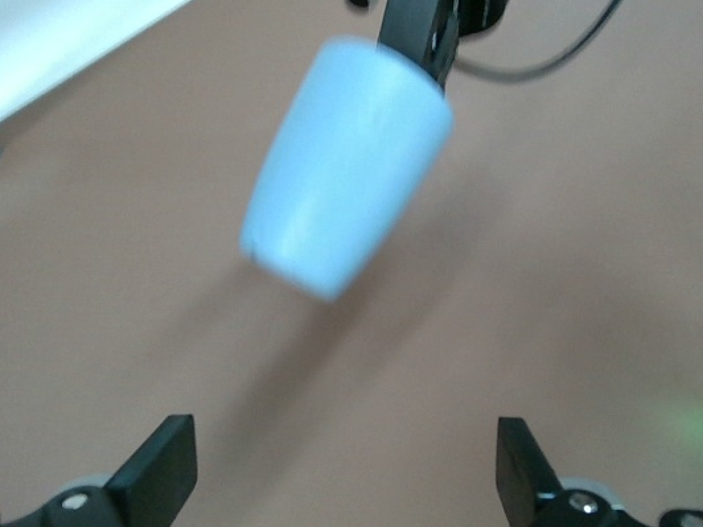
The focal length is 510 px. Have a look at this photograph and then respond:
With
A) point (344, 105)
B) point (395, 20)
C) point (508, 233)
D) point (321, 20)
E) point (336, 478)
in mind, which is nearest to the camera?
point (344, 105)

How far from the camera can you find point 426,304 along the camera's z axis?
0.667 meters

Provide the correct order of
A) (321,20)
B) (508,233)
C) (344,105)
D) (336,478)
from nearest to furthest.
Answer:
(344,105)
(336,478)
(508,233)
(321,20)

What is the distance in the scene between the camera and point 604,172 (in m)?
0.764

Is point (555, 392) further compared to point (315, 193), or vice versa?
point (555, 392)

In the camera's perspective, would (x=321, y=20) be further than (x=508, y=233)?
Yes

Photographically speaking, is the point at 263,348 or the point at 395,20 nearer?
the point at 395,20

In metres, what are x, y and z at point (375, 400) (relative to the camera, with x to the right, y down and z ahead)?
(0.030, 0.167, 0.626)

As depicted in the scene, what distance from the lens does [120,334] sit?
607mm

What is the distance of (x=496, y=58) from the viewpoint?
31.39 inches

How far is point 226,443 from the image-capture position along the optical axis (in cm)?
59.2

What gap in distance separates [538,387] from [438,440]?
0.151 meters

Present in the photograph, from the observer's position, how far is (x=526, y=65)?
0.803 m

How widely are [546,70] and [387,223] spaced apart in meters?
0.623

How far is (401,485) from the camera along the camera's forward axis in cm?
60.3

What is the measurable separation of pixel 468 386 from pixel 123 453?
16.02 inches

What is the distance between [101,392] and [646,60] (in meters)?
0.963

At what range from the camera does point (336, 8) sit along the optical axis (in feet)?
2.553

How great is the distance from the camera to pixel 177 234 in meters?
0.648

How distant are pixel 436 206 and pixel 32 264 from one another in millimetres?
506

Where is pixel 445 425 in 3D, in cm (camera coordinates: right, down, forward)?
(11.7, 20.0, 62.8)

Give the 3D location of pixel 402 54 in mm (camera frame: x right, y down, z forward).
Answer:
(32, -132, 319)

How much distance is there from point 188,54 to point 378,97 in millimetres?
531
